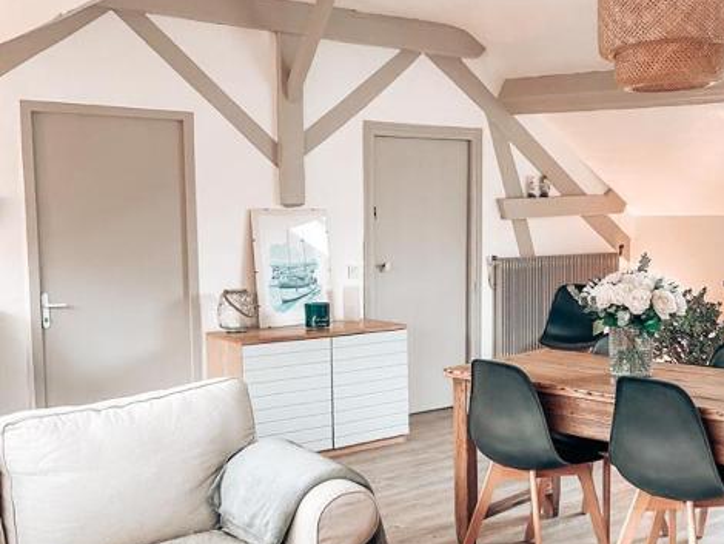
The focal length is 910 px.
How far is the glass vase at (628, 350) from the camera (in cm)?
368.8
